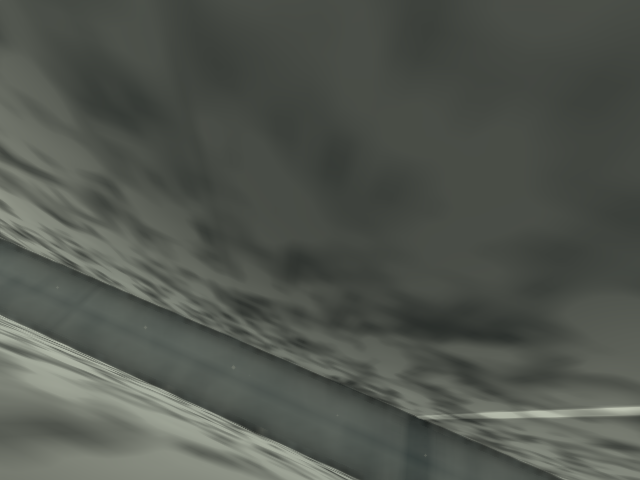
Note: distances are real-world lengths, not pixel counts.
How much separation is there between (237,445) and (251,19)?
0.705 ft

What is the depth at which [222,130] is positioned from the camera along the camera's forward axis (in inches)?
3.98

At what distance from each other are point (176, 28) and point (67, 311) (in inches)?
20.70

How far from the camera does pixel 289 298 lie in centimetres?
20.6

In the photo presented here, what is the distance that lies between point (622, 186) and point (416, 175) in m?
0.056

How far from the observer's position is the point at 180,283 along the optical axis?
0.914ft

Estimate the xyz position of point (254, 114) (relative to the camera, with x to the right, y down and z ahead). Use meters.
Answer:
(-0.025, -0.048, 0.091)

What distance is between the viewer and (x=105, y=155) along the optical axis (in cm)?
14.2

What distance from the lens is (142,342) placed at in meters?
0.385

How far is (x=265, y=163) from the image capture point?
0.106 m

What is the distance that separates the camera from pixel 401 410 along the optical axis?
0.380 meters

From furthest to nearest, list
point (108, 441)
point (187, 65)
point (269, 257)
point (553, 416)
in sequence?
point (553, 416) > point (269, 257) > point (187, 65) > point (108, 441)

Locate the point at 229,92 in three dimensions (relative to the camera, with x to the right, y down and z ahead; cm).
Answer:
(-3.4, -5.5, 8.8)

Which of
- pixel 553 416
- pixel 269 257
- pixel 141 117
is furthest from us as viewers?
pixel 553 416

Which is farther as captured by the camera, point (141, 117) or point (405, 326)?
point (405, 326)

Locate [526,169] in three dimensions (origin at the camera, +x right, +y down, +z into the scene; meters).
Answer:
(0.065, -0.022, 0.074)

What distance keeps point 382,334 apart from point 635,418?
0.172 meters

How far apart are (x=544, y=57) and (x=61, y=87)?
189 mm

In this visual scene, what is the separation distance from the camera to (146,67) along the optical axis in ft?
0.300

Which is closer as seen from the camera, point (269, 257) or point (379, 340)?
point (269, 257)

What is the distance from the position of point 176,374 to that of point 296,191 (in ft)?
1.326

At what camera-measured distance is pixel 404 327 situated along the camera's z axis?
0.175 metres

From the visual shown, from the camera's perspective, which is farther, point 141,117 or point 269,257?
point 269,257
